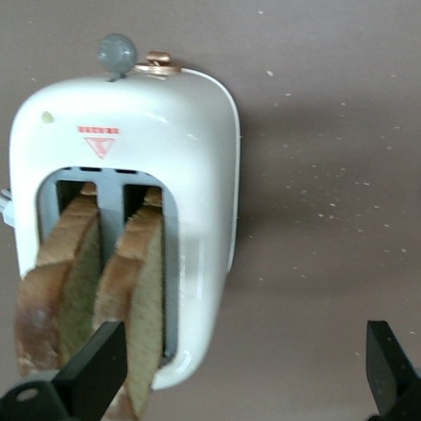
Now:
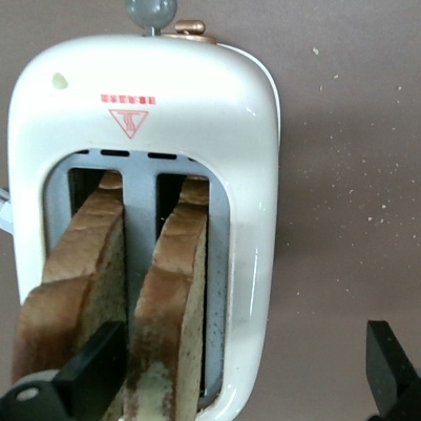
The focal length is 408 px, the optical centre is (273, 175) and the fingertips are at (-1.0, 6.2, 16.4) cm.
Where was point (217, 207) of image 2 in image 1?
[169, 210]
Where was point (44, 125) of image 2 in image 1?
[37, 149]
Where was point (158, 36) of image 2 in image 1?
[122, 79]
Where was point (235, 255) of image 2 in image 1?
[184, 246]
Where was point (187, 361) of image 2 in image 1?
[141, 323]
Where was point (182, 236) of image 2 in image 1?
[139, 232]
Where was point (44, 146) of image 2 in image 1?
[37, 165]
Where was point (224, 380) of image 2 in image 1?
[179, 343]
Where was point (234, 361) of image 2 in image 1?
[187, 328]
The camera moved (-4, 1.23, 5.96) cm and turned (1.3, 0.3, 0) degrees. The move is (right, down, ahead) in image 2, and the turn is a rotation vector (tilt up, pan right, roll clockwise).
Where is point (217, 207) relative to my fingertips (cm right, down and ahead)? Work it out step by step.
In image 1: (169, 210)
Lens distortion: small
With the camera's turn undone = (169, 210) rotated by (-1.3, -0.3, 0) degrees = (166, 219)
Disparity in x = 166 - 217 = -51 px
Pixels from centre = 166 - 273 = -107 px
Depth = (focal length × move right - pixels from centre × move ahead) / disparity = (408 × (-4) - (-107) × 5.96) / (-51) = (-1632 - (-637.72)) / (-51) = -994.28 / (-51) = 19.5 cm
Right of the camera = (x - centre x) × depth / focal length = (217 - 273) × 19.5 / 408 = -2.7 cm
Down from the camera = (y - centre y) × depth / focal length = (207 - 175) × 19.5 / 408 = 1.5 cm
From the fingertips = (right, down, depth) - fingertips = (-2.7, 1.5, 19.5) - (-1.0, 6.2, 16.4) = (-1.7, -4.7, 3.1) cm
If I closed now, would that point be between the fingertips? no
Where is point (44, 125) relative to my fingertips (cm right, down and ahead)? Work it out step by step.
In image 1: (37, 149)
Lens distortion: small
With the camera's turn undone = (37, 149) rotated by (-1.3, -0.3, 0) degrees = (34, 158)
Disparity in y = 158 - 125 = 33 px
Pixels from centre = 158 - 175 = -17 px
Depth = (focal length × move down - pixels from centre × move ahead) / disparity = (408 × 1.23 - (-17) × 5.96) / 33 = (501.84 - (-101.32)) / 33 = 603.16 / 33 = 18.3 cm
Right of the camera = (x - centre x) × depth / focal length = (44 - 273) × 18.3 / 408 = -10.3 cm
Down from the camera = (y - centre y) × depth / focal length = (125 - 175) × 18.3 / 408 = -2.2 cm
From the fingertips = (right, down, depth) - fingertips = (-10.3, -2.2, 18.3) - (-1.0, 6.2, 16.4) = (-9.3, -8.4, 1.9) cm
If I closed now, would that point be between the fingertips? no
